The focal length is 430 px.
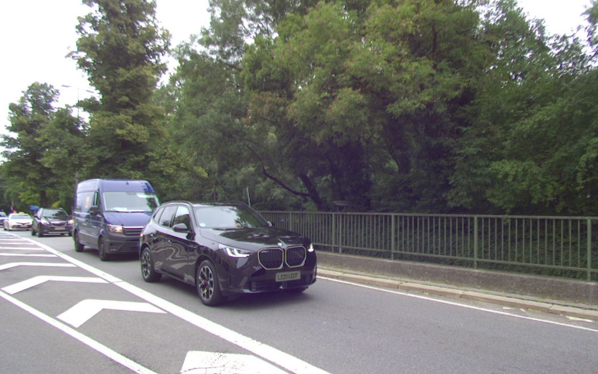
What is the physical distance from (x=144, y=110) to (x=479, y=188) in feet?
91.6

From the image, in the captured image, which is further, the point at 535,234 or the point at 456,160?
the point at 456,160

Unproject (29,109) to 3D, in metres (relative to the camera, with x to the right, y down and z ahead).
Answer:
(-30.95, -8.62, 50.07)

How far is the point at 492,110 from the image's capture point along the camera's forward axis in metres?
13.5

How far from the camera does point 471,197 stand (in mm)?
13485

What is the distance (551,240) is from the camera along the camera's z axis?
41.0 feet

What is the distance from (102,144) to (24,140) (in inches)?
672

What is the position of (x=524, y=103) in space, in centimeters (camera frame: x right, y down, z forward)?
(719, -257, 1344)

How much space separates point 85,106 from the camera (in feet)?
113

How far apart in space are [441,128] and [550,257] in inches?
197

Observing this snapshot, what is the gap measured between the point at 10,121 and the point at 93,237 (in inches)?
1853

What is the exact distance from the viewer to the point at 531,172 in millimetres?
11863

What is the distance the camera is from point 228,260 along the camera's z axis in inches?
248

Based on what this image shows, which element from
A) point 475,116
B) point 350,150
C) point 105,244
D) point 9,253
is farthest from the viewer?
point 350,150

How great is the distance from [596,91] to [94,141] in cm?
3279

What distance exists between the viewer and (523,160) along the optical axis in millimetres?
12469

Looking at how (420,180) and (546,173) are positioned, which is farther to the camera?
(420,180)

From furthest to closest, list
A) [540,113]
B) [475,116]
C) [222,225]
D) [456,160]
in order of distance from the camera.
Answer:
1. [475,116]
2. [456,160]
3. [540,113]
4. [222,225]

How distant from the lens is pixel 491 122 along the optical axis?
13.0 meters

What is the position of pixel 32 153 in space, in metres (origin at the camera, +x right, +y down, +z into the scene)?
(-29.47, -3.55, 48.15)

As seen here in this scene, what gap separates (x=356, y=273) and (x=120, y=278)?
17.4 feet

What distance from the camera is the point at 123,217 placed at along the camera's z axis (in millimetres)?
12941
